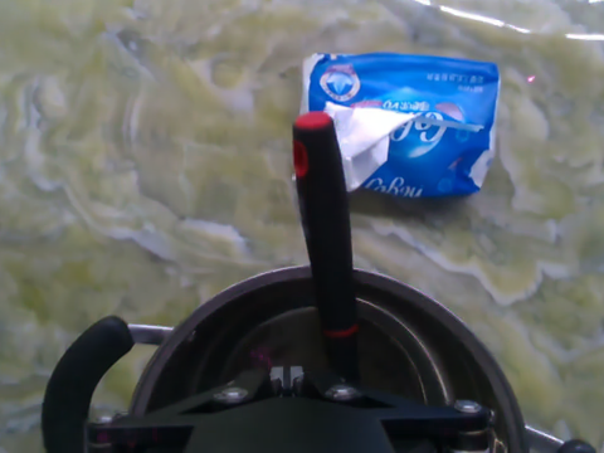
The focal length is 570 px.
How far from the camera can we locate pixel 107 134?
46.7 cm

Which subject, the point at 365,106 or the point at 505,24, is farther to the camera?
the point at 505,24

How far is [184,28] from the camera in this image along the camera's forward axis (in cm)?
46.7

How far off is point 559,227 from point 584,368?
11.4 cm

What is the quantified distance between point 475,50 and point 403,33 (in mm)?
59

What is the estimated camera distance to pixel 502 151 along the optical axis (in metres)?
0.461

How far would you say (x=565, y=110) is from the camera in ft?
1.512

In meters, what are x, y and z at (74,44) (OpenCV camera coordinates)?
(-0.187, -0.149, 0.467)

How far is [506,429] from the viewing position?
1.106 feet

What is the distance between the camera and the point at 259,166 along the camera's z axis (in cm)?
46.5

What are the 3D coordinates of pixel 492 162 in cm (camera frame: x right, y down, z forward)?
(15.4, -5.1, 46.1)

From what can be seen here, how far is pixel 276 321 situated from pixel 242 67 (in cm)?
20.8

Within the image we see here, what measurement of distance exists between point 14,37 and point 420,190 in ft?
1.157

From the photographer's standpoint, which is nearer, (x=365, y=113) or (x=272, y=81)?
(x=365, y=113)

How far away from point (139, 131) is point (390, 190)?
21.1 cm

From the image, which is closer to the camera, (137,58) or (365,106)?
(365,106)

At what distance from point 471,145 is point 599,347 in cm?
19.8

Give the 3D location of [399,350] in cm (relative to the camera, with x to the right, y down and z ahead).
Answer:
(7.2, 9.2, 42.4)

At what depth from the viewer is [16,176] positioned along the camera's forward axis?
46.5cm

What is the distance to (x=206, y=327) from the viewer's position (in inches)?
14.58

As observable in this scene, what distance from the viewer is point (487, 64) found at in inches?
16.68
